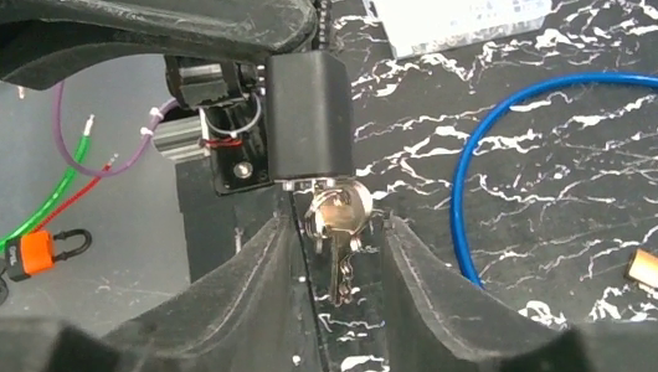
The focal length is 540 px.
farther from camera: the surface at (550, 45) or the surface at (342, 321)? The surface at (550, 45).
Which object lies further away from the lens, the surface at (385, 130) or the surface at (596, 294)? The surface at (385, 130).
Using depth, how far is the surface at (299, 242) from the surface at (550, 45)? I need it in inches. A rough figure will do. 15 inches.
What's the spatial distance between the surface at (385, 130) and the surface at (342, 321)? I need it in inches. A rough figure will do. 9 inches.
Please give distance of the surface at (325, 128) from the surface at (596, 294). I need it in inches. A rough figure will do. 19 inches.
